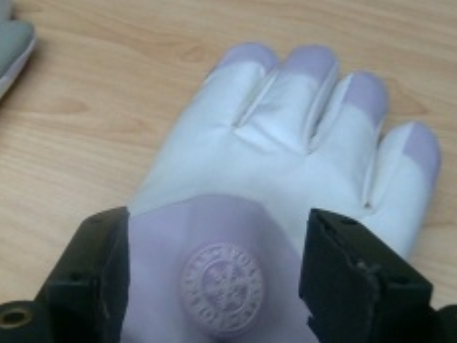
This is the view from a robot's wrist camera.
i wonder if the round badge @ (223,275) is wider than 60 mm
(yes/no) no
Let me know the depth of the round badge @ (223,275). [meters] ~0.138 m
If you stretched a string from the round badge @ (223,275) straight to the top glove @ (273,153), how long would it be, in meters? ~0.057 m
